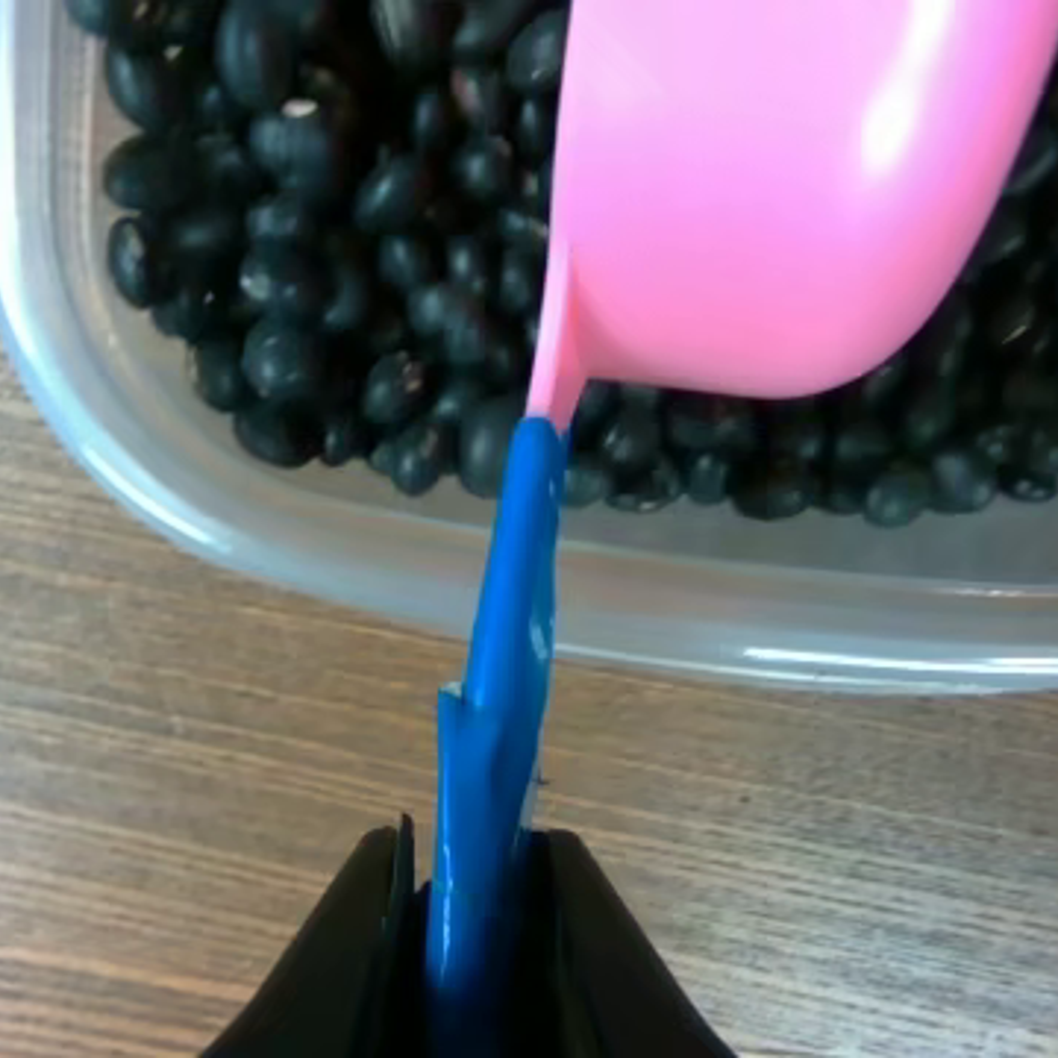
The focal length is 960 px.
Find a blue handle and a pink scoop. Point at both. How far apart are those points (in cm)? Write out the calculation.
Blue handle: pixel (495, 709), depth: about 7.9 cm
Pink scoop: pixel (789, 130), depth: about 9.4 cm
Difference in the image plane: about 6.2 cm
Depth difference = 9.4 - 7.9 = 1.5 cm
Total distance = sqrt(difference in the image plane^2 + depth difference^2) = sqrt(6.2^2 + 1.5^2) = 6.4 cm
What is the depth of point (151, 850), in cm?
18.4
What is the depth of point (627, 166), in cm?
9.7
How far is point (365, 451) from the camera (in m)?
0.12
